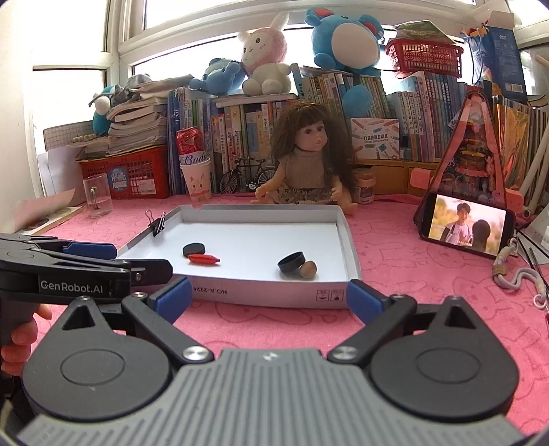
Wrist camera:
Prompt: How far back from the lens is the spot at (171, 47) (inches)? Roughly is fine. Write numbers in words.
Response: Twenty-nine inches

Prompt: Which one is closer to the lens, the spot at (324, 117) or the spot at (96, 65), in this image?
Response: The spot at (324, 117)

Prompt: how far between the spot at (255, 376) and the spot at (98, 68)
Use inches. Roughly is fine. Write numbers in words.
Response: Forty-five inches

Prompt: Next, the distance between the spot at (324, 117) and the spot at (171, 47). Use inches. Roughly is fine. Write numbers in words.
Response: Twenty-seven inches

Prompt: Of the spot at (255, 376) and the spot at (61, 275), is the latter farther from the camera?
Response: Yes

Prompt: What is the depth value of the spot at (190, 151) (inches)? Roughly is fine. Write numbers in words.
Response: Twenty-two inches

